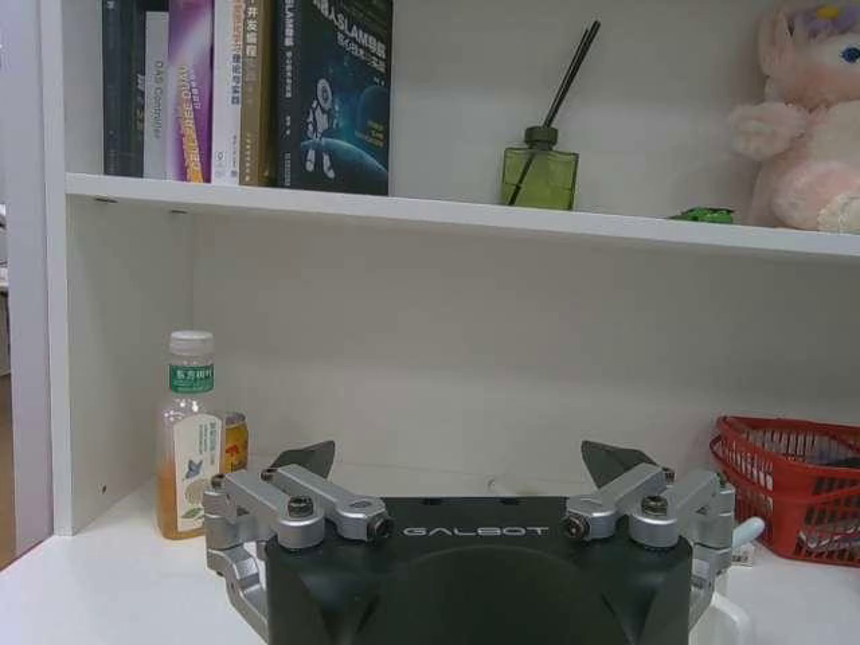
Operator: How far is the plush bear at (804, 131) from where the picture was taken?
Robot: About 56.8cm.
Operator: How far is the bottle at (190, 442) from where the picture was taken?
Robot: About 50.5cm.
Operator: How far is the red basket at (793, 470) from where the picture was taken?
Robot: About 51.4cm.
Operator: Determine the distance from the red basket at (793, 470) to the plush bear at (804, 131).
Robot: About 36.2cm.
